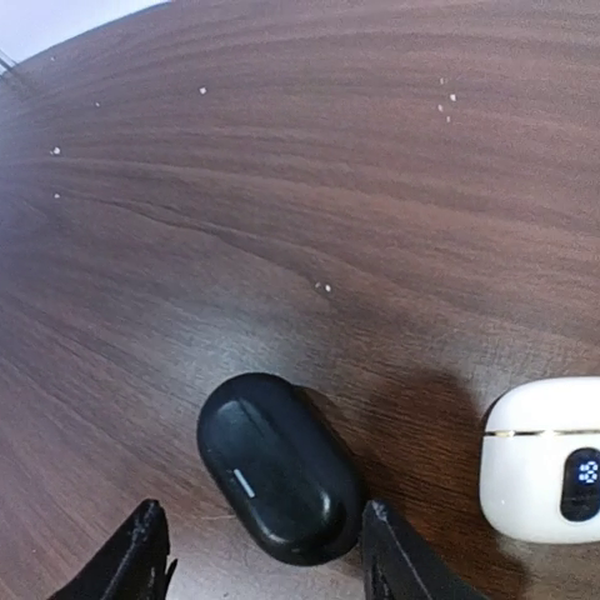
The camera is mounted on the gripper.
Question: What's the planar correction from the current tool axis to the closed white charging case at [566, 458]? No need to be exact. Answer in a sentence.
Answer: You'd go 3 inches right and 1 inch up.

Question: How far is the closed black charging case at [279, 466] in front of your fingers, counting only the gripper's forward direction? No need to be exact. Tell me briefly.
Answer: Around 1 inch to go.

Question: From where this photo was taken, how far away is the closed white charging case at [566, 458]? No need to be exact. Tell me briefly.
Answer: Close to 3 inches.

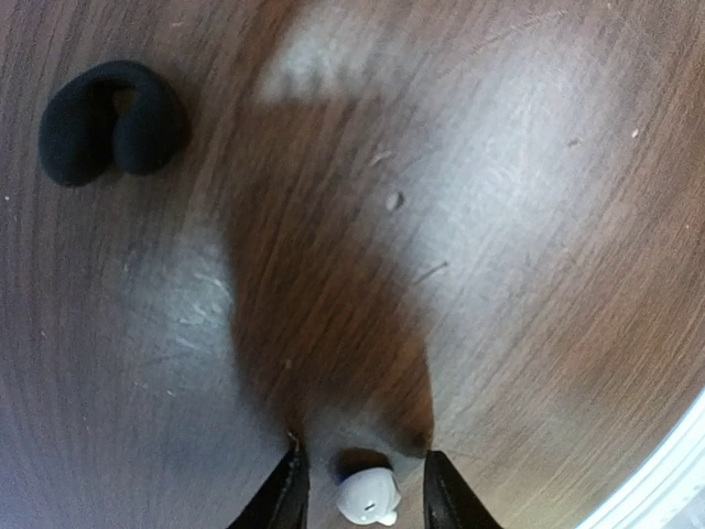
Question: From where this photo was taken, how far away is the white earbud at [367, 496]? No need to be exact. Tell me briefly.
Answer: Close to 3 inches.

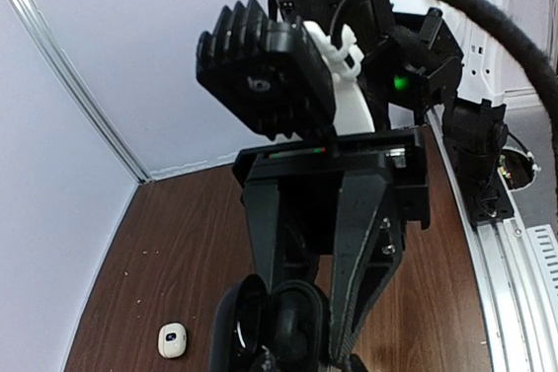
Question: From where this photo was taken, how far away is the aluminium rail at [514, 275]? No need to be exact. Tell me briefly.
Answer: Close to 14 inches.

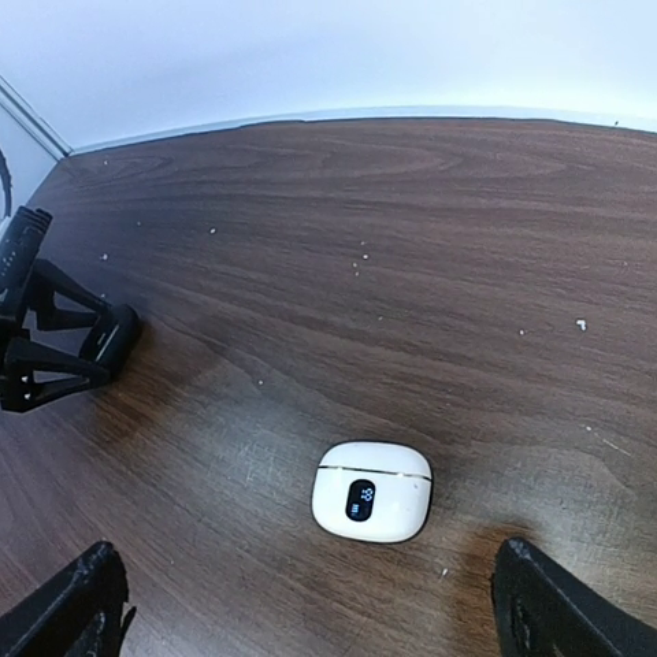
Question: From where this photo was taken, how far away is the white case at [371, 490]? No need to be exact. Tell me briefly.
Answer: Close to 7 inches.

